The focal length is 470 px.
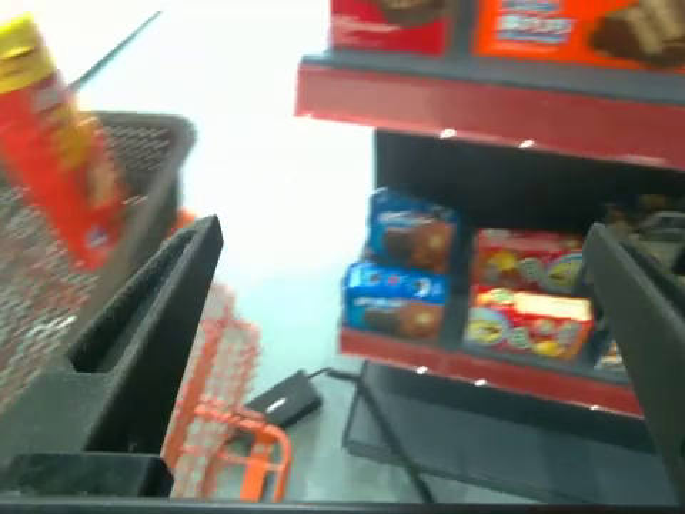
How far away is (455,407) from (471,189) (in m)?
0.50

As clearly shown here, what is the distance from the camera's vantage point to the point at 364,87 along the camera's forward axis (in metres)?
0.36

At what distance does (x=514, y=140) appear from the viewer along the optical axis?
0.34 meters

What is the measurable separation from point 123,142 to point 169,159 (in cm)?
5.0

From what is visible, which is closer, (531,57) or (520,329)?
(531,57)

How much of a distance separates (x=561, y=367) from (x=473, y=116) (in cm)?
40.8

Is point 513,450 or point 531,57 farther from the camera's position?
point 513,450

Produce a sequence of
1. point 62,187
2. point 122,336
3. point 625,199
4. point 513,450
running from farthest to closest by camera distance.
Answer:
1. point 513,450
2. point 625,199
3. point 62,187
4. point 122,336

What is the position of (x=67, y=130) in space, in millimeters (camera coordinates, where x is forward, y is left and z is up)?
(324, 182, 84)

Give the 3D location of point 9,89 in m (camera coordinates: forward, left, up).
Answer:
(0.285, 0.193, 0.097)

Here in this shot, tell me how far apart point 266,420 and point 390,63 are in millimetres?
836

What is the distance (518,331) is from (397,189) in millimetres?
266

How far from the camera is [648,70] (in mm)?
332

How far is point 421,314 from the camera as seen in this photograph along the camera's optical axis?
60.3 cm

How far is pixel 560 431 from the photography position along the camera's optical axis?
3.009ft

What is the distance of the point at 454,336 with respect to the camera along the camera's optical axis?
0.64 meters

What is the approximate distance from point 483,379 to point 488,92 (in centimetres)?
43.0

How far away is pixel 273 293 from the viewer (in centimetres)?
125.2

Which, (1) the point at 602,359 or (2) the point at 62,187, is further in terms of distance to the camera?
(1) the point at 602,359

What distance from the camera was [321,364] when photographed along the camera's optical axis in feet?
3.65

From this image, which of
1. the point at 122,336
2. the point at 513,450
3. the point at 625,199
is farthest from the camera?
the point at 513,450

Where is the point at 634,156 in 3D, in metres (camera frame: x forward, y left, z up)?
(0.327, -0.208, 0.072)

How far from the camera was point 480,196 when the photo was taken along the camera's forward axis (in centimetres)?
66.2
